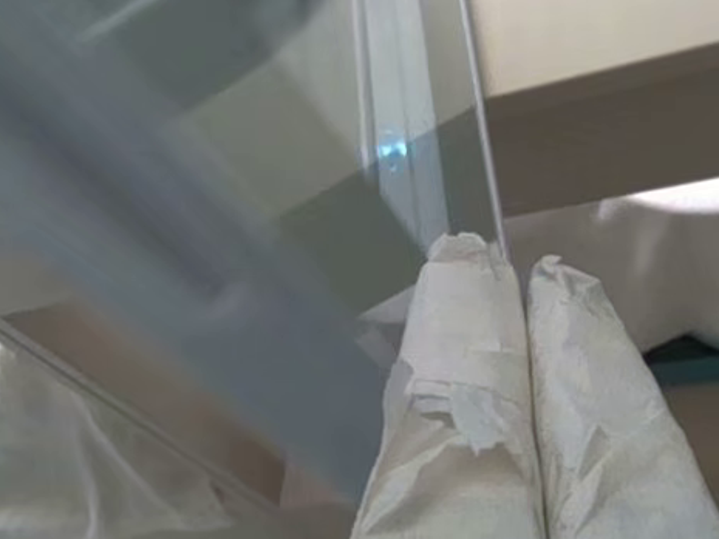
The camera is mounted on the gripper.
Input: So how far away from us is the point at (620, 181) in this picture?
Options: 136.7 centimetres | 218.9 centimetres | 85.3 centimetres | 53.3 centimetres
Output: 53.3 centimetres
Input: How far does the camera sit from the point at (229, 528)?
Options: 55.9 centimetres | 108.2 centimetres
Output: 108.2 centimetres
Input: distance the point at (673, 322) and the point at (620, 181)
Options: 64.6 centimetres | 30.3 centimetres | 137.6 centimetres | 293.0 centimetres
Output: 30.3 centimetres
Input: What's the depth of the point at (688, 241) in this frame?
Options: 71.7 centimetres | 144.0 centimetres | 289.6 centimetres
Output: 71.7 centimetres
